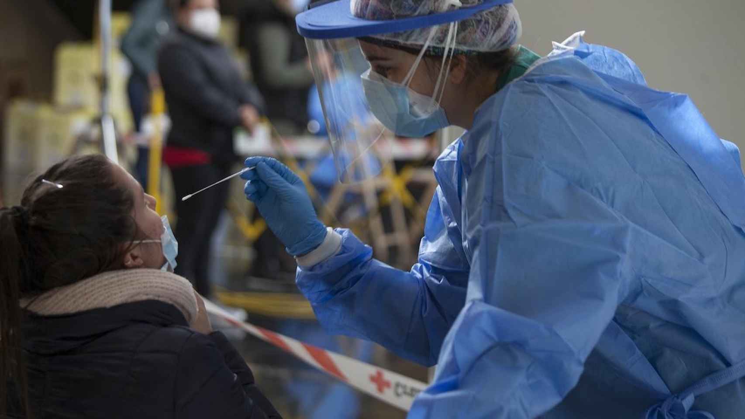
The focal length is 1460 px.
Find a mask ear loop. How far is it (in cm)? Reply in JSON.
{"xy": [443, 66], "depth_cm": 240.6}
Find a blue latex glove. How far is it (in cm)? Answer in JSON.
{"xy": [284, 204], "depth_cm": 265.1}
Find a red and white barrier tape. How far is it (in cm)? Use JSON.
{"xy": [336, 365], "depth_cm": 356.2}
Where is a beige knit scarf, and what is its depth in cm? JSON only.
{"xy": [117, 292], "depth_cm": 236.4}
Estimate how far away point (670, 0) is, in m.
3.014
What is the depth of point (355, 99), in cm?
262.4
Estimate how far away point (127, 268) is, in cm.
244.5
